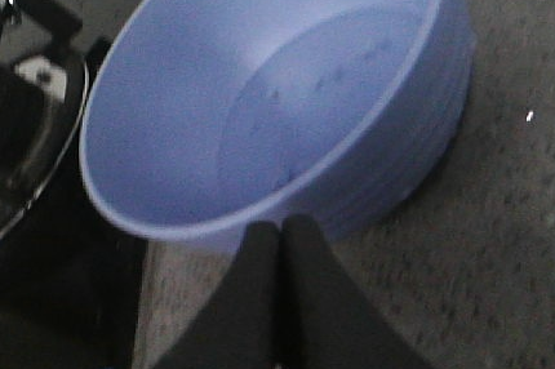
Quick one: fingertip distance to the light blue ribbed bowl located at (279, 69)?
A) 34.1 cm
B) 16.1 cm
B)
